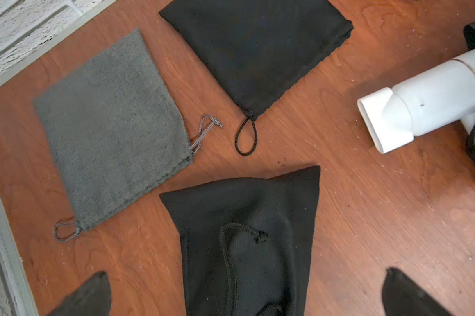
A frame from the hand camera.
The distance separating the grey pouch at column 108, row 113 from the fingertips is 40.8cm.
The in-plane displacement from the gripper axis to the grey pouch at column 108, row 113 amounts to 21.9cm to the left and 9.6cm down.
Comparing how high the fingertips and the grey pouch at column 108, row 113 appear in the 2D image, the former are lower.
